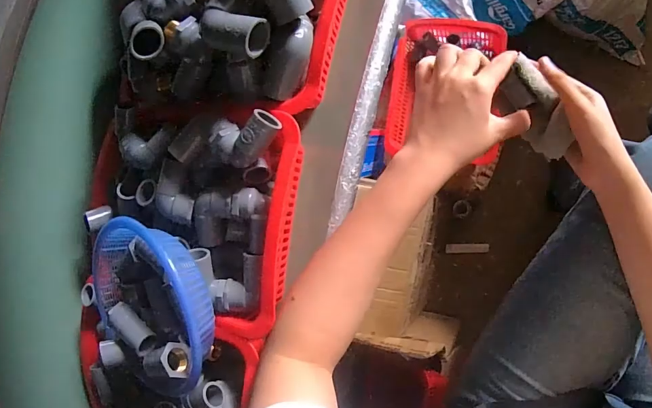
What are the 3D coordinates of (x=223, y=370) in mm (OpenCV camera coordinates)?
(-117, 174, 419)

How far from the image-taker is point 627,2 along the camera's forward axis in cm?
70.4

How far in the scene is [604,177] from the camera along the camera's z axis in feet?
1.043

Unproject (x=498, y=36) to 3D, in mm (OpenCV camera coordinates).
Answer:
(317, -338, 721)

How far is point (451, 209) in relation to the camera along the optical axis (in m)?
1.012

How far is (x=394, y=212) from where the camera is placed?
357 mm

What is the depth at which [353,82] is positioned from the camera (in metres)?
0.406

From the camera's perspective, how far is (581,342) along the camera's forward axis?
0.356 meters

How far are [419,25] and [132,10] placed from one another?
55.7 centimetres

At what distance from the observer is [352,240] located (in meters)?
0.354

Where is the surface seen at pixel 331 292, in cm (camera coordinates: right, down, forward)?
(0.4, 7.4, 34.7)

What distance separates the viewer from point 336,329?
13.84 inches

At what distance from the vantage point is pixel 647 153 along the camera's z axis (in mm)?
337

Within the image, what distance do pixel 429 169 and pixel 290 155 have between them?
12.0cm
